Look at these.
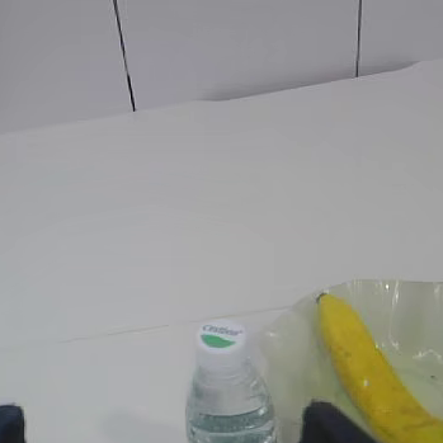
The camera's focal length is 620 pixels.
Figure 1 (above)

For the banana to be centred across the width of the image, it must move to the left.
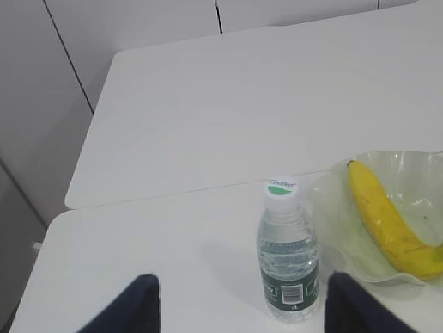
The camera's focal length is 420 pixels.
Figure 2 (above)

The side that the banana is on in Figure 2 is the right.
